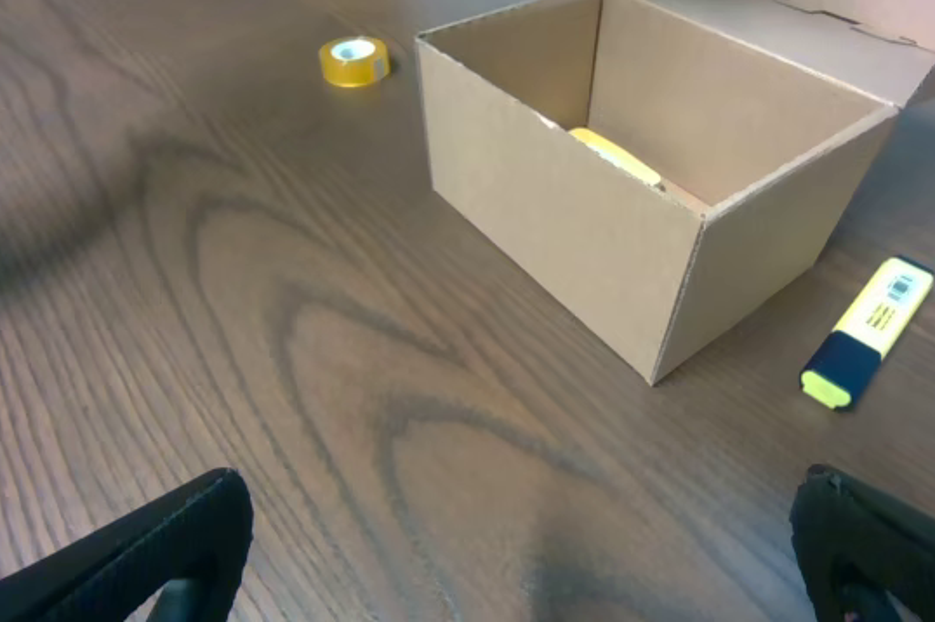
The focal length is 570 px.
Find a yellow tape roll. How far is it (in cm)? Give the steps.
Pixel: (351, 56)
Edge pixels: (322, 65), (388, 58)
Size in the image = √((388 - 322)² + (65 - 58)²) = 66 px
Real size ≈ 5.3 cm
Distance = focal length · real size / size in the image = 570 · 5.3 / 66 = 45.8 cm
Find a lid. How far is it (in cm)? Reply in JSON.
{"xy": [869, 40], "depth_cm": 31.6}
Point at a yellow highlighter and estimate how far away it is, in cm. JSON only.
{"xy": [838, 372], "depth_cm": 25.3}
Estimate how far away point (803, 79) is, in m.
0.276
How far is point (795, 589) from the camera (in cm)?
20.6
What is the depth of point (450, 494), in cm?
22.9
